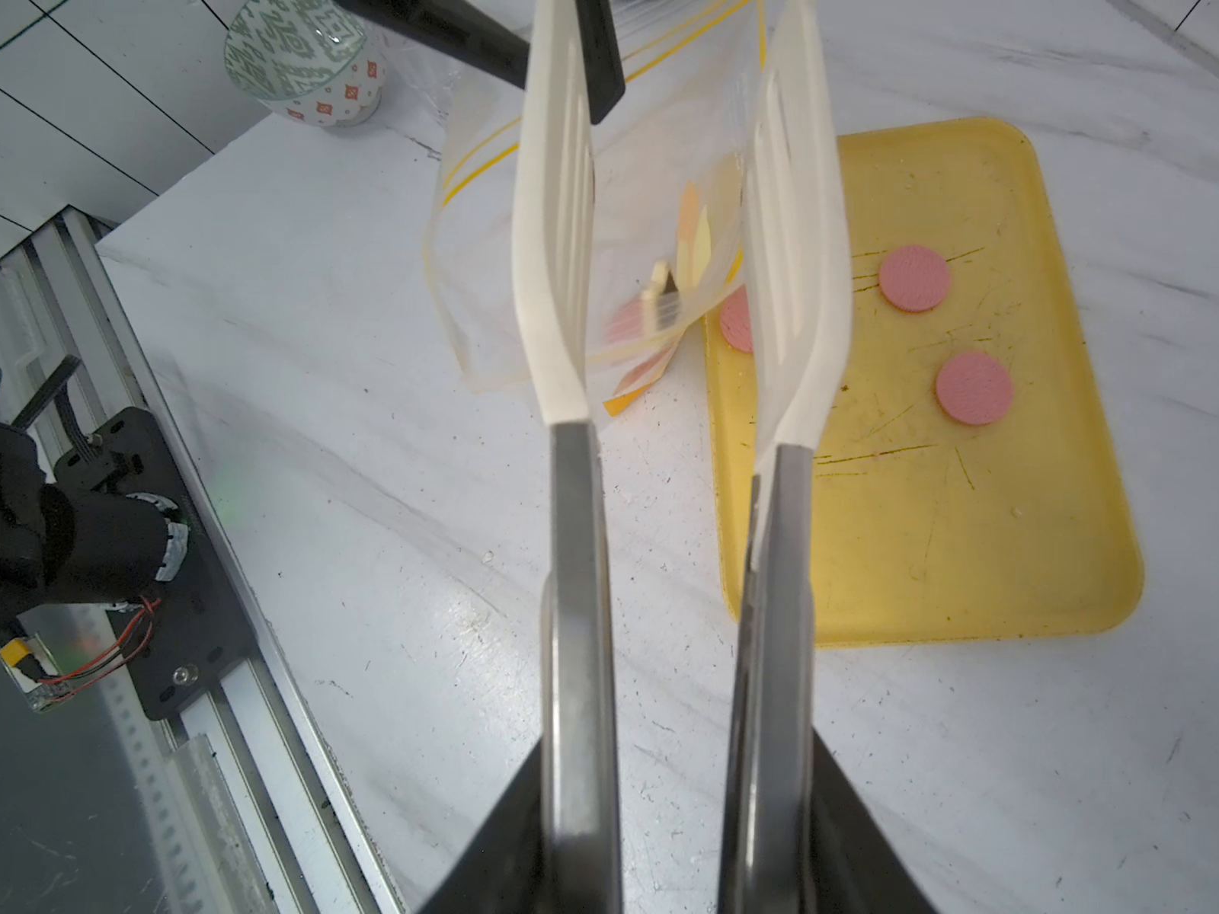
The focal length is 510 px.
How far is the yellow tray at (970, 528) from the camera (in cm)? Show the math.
Actual span ≈ 31.0 cm
Opposite edges: (957, 121), (980, 637)
Span in the image = √((980 − 957)² + (637 − 121)²) = 517 px
Distance = focal length × actual span ÷ span in the image = 510 × 31.0 ÷ 517 = 30.6 cm
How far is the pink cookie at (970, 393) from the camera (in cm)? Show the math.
Actual span ≈ 4.3 cm
Opposite edges: (949, 415), (1000, 364)
Span in the image = √((1000 − 949)² + (415 − 364)²) = 72 px
Distance = focal length × actual span ÷ span in the image = 510 × 4.3 ÷ 72 = 30.5 cm
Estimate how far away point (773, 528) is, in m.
0.071
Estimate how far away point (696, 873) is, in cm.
26.5
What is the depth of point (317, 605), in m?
0.319
